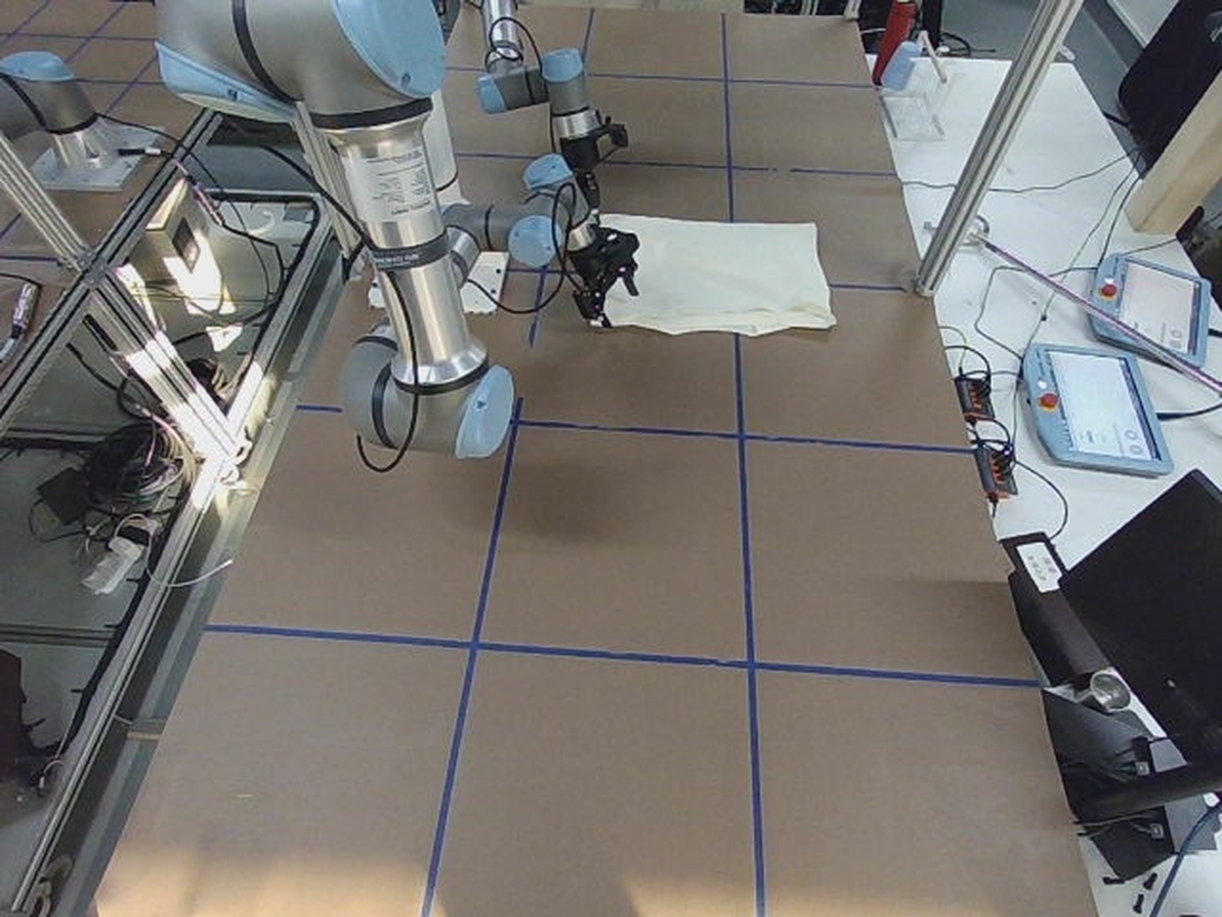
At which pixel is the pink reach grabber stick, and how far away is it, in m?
(980, 237), 1.685 m
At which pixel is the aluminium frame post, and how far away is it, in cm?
(1043, 37), 102.1 cm
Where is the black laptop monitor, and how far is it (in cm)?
(1148, 598), 86.6 cm
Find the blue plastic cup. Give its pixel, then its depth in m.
(898, 65), 1.947 m
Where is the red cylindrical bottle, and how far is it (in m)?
(898, 29), 1.981 m
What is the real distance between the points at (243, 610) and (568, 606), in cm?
48.3
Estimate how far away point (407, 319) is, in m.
0.776
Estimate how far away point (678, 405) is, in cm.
127.4
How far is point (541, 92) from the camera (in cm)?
141.3
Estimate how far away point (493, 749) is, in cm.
94.1
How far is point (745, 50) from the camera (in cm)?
203.7
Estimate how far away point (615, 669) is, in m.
1.000
